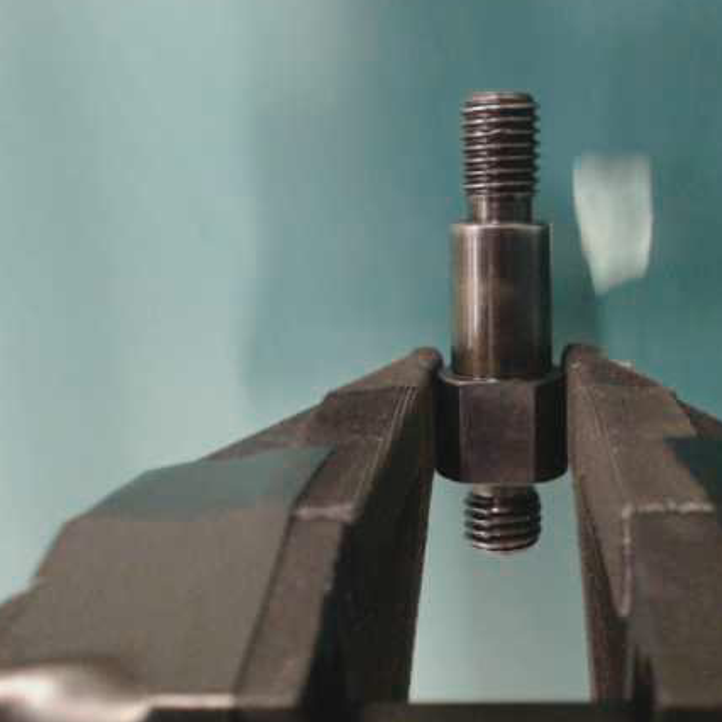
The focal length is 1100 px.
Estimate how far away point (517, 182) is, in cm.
15.5
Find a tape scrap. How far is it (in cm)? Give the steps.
Pixel: (614, 217)
Edge pixels: (610, 156), (619, 285)
Apparent size = √((619 - 610)² + (285 - 156)²) = 129 px
Actual size ≈ 2.1 cm
Distance = focal length · actual size / apparent size = 1100 · 2.1 / 129 = 17.9 cm
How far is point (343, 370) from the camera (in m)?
0.185
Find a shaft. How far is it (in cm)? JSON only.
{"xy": [502, 290], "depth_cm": 15.4}
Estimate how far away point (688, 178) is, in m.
0.177
